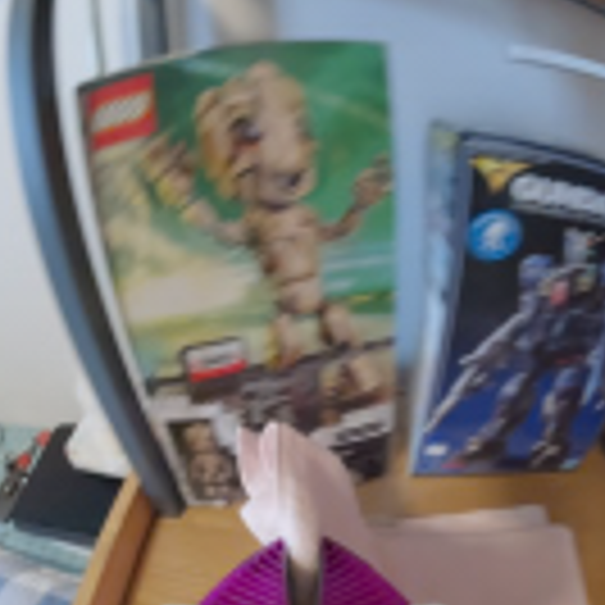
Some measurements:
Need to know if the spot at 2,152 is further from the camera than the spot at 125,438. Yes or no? yes
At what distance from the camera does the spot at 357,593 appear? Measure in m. approximately 0.091 m
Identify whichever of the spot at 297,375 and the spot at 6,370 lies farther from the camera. the spot at 6,370
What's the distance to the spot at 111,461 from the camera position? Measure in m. approximately 0.472 m
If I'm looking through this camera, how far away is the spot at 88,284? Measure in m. approximately 0.228 m
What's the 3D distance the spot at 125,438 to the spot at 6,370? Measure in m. approximately 0.522 m
